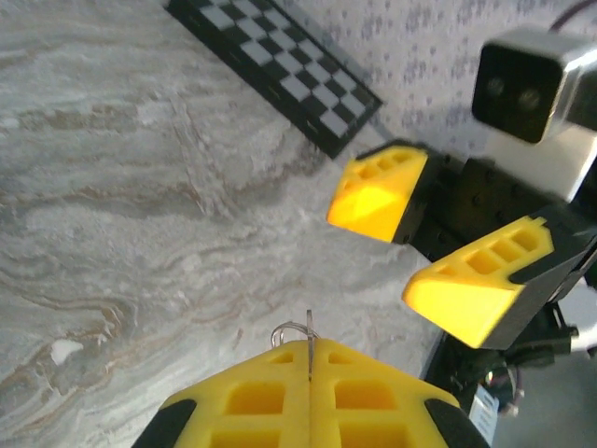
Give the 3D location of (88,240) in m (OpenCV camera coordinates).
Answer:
(-0.203, 0.015, 0.343)

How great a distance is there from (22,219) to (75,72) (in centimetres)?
20.4

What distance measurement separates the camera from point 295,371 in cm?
7.3

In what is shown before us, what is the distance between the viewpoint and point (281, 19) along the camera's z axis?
0.641 metres

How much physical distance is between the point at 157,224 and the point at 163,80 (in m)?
0.222

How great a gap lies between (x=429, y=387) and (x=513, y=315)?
0.098 meters

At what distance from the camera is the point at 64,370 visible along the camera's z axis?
287mm

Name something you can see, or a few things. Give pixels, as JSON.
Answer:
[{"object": "key", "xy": [309, 332]}]

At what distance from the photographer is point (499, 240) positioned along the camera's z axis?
15.0 centimetres

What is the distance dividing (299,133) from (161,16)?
27.3cm

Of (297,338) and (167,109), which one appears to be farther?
(167,109)

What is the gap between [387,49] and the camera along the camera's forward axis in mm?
685

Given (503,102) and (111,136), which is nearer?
(503,102)

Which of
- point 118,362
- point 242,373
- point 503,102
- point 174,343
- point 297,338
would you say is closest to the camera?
point 242,373

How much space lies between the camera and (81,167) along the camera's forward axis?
37.5cm

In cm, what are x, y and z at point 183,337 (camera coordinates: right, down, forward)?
(-11.3, 10.6, 34.3)

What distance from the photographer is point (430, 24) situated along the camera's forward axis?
2.052 feet

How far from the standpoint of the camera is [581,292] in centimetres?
38.7
